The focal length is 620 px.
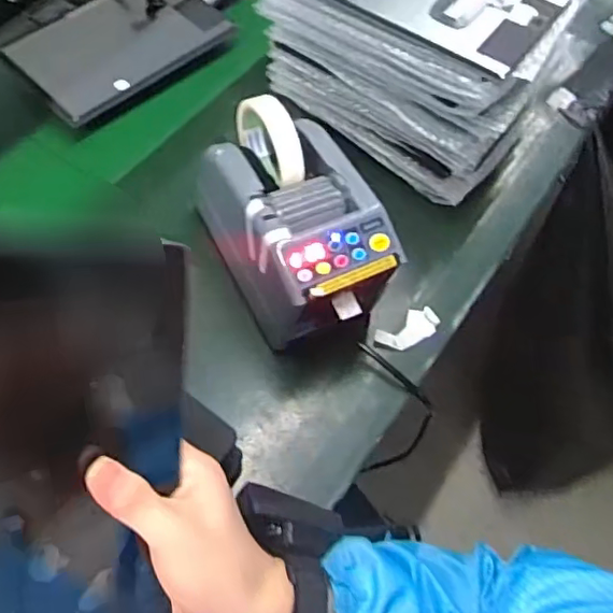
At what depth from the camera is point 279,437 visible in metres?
0.566

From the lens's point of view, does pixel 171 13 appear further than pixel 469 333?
No

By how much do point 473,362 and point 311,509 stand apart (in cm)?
102.3

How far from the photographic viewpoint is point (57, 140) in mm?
699

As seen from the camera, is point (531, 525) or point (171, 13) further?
point (531, 525)

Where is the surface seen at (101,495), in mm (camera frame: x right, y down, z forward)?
(-103, 95, 310)

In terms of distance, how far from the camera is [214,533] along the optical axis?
332mm

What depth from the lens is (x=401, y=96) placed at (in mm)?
625

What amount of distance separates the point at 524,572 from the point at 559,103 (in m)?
0.635

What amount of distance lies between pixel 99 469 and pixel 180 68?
56.3 cm

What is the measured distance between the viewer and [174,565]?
1.067 ft

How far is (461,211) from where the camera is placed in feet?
2.342

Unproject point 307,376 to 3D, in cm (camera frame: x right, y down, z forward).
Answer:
(0.1, 6.7, 59.2)

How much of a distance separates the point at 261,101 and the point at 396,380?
0.936ft

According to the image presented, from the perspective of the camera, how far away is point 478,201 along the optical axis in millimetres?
719

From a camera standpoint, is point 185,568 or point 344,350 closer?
point 185,568

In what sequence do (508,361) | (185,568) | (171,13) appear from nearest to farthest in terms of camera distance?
(185,568) < (171,13) < (508,361)

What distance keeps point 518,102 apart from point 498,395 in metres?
0.762

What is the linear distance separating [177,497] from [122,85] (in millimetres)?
541

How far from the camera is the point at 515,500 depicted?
1253 mm

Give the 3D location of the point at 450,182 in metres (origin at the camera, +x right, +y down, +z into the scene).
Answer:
(0.157, -0.136, 0.676)

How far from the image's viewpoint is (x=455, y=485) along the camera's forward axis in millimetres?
1344

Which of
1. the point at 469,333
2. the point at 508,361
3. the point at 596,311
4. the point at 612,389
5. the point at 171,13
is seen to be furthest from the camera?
the point at 469,333
